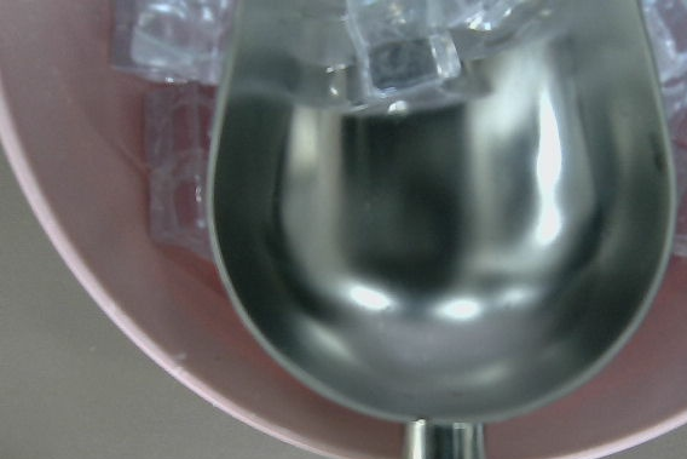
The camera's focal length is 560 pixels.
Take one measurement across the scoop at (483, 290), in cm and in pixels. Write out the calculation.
Actual span ≈ 8.7 cm
Edge pixels: (227, 290), (656, 290)
Apparent span = 656 - 227 = 429 px
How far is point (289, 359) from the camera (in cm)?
11.5
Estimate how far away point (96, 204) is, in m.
0.133
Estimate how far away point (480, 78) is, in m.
0.132
